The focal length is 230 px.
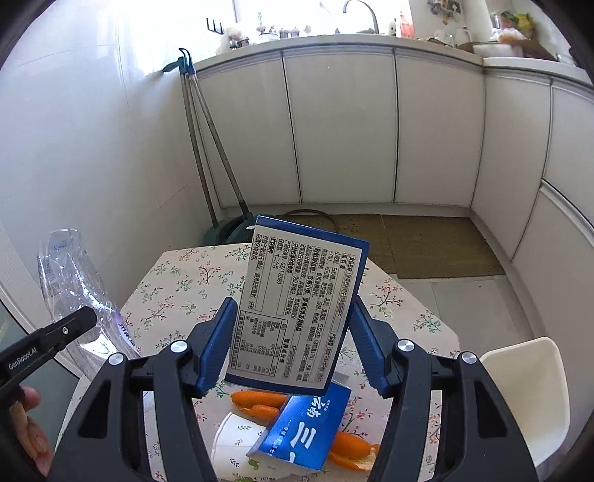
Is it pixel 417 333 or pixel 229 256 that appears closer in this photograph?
pixel 417 333

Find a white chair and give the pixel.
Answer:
[526, 400]

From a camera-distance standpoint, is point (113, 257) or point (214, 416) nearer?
point (214, 416)

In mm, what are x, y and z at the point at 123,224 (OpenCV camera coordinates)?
(-477, -59, 518)

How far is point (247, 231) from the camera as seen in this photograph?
0.799 metres

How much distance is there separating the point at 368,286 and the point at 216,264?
0.921 feet

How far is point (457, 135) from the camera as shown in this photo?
64.8 centimetres

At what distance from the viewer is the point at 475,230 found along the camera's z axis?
80.0cm

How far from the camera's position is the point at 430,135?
0.685 metres

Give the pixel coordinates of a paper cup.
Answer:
(233,444)

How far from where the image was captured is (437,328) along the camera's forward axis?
0.273 m

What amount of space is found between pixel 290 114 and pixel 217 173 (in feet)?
1.359

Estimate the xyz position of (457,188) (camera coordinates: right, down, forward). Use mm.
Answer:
(718, -247, 784)

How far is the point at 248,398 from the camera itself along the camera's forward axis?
217 mm

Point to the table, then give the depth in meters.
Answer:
[177,282], 0.413 meters

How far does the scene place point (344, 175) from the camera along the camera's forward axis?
87.2cm

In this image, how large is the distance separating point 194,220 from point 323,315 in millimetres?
857

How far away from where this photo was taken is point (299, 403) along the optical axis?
179 millimetres

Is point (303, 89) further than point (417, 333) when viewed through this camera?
Yes

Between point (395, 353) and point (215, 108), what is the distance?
0.972m
